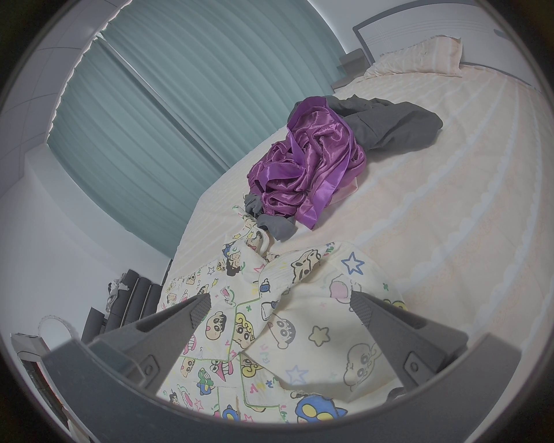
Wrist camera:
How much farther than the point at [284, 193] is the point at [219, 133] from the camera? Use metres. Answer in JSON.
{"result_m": 0.954}
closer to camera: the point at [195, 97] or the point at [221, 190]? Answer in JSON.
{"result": "point at [221, 190]"}
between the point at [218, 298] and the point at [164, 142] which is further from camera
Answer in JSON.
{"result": "point at [164, 142]"}
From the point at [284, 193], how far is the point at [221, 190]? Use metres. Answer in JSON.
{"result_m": 0.652}
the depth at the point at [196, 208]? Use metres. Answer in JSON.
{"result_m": 1.020}
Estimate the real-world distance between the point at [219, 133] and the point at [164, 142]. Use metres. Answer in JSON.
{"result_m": 0.571}
